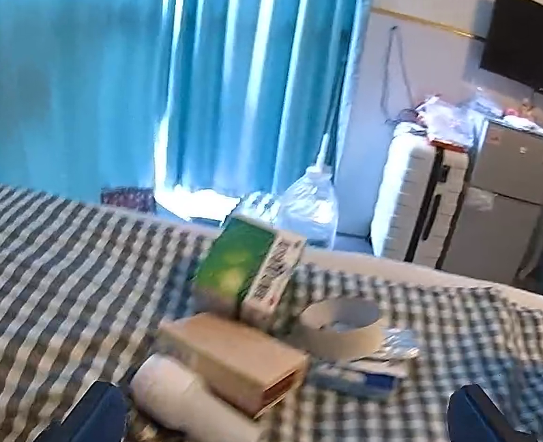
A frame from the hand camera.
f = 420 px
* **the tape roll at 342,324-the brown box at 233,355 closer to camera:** the brown box
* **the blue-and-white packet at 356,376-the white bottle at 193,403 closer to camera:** the white bottle
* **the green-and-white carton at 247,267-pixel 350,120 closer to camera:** the green-and-white carton at 247,267
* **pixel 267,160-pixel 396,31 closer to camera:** pixel 396,31
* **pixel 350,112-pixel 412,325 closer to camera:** pixel 412,325
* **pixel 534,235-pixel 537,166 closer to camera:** pixel 537,166
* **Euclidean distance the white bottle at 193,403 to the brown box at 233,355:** 50 mm
